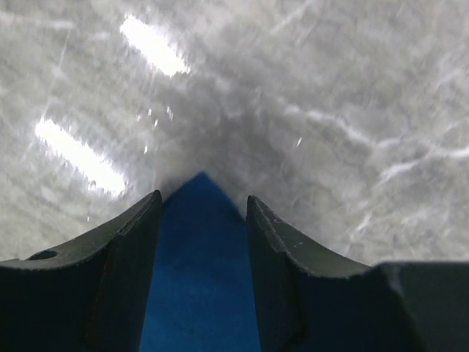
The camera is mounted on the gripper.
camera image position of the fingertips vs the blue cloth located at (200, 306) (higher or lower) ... higher
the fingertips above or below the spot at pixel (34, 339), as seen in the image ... above
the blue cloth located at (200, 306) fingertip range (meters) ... 0.065
